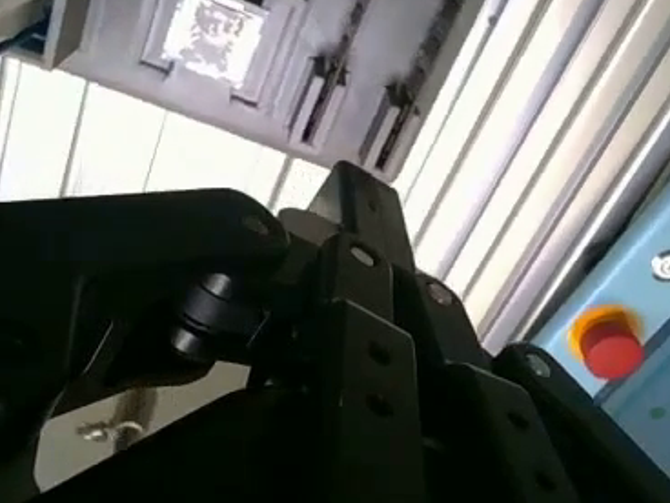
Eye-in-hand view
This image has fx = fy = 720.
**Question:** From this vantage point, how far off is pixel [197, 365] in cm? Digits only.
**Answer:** 10.7

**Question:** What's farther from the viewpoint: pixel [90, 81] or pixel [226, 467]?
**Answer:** pixel [90, 81]

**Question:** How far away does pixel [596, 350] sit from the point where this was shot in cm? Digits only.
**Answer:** 35.9

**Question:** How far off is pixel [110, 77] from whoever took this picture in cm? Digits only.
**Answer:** 32.8

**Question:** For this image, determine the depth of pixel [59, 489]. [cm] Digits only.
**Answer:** 6.6

